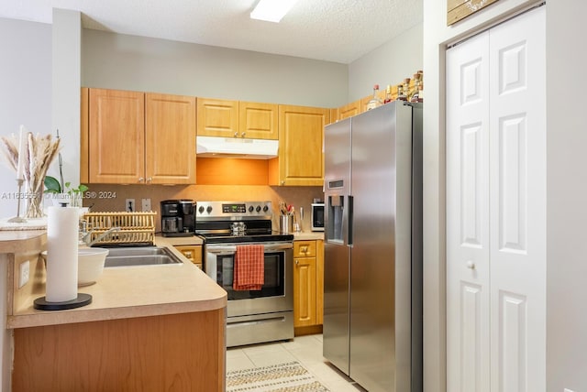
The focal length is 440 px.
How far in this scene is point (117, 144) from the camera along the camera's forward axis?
144 inches

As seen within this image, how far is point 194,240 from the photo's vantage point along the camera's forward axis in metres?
3.69

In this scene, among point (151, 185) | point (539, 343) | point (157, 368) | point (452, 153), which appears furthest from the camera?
point (151, 185)

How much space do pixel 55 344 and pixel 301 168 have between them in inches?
123

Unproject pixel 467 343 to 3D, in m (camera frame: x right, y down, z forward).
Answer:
(0.88, 0.75, 2.25)

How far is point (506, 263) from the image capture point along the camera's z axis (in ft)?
6.64

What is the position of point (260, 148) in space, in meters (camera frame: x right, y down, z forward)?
(-0.31, -0.44, 4.13)

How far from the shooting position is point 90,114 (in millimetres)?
3588

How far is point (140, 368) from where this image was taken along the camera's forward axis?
1.48m

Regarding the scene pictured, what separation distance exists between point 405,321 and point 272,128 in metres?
2.30

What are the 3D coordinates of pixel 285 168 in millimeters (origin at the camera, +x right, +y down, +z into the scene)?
(-75, -268, 4258)

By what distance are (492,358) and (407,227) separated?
0.80 m

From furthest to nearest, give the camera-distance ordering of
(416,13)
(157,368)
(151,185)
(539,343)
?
(151,185) > (416,13) > (539,343) > (157,368)

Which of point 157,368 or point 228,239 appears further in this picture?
point 228,239

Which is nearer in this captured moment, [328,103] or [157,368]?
[157,368]

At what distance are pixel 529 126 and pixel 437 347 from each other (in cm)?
125

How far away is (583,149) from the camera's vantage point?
162cm

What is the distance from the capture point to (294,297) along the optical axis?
397 cm

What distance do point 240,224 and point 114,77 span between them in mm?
1739

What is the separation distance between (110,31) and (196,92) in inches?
34.7

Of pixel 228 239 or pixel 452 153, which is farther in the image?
pixel 228 239

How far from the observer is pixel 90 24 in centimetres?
371

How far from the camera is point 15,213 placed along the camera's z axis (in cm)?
364
